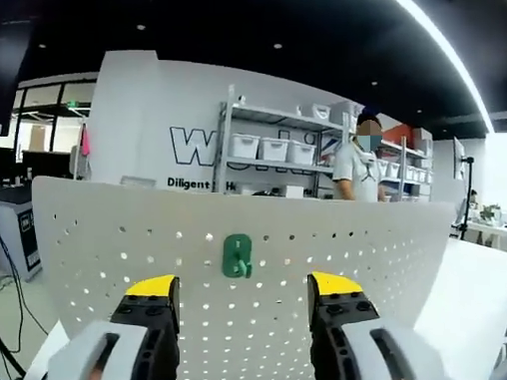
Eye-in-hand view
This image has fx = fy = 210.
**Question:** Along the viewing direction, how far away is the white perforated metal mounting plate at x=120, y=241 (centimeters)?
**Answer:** Close to 16.0 centimeters.

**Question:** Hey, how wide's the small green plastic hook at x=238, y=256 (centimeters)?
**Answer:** 2.6 centimeters, roughly.

